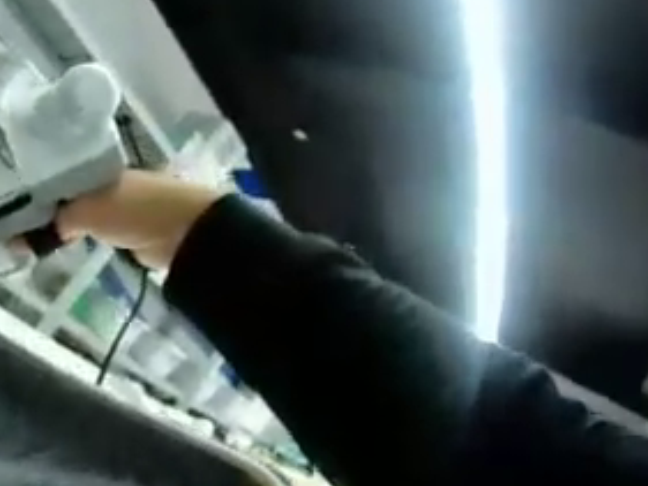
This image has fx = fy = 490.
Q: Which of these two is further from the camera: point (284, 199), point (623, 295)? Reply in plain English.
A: Between point (284, 199) and point (623, 295), the one lying at greater depth is point (284, 199).
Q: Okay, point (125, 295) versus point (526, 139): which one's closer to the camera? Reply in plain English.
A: From the camera's viewpoint, the closer of point (125, 295) and point (526, 139) is point (526, 139).
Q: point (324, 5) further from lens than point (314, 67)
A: Nope
